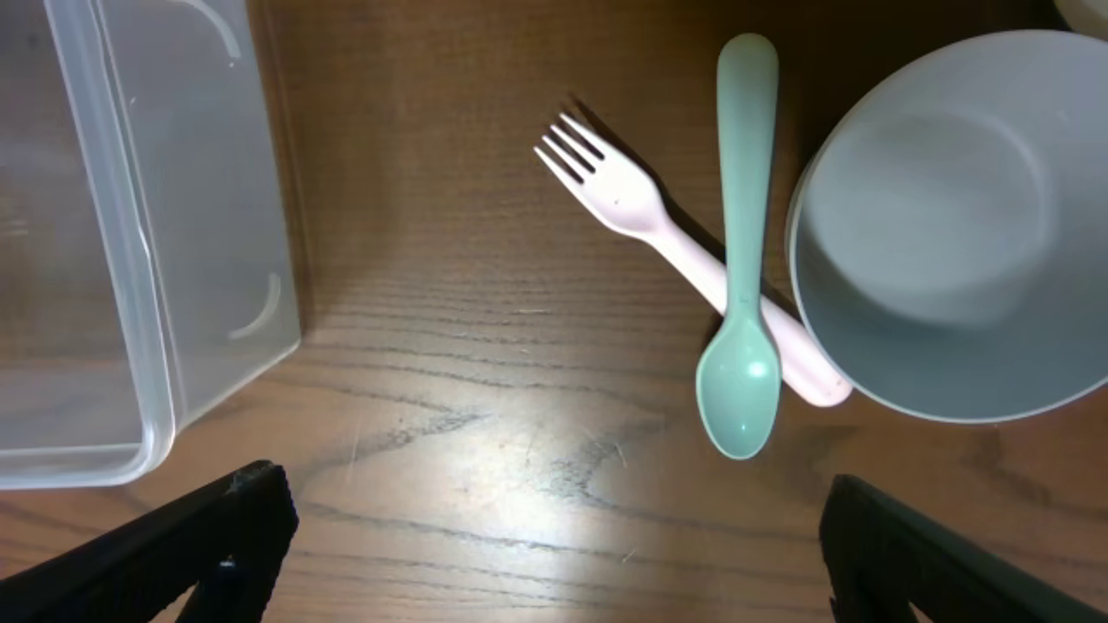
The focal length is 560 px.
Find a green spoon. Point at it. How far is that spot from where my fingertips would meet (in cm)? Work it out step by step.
Where the fingertips would meet: at (547, 515), depth ≈ 9.5 cm
Green spoon: at (740, 362), depth ≈ 22.7 cm
Forward = object depth - fingertip depth = 22.7 - 9.5 = 13.2 cm
Right of the fingertips ≈ 7.8 cm
Down from the fingertips ≈ -1.3 cm
Straight-line distance = √(forward² + right² + down²) = √(13.2² + 7.8² + (-1.3)²) = 15.4 cm
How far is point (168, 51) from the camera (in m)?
0.203
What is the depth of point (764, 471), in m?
0.245
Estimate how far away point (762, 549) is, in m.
0.253
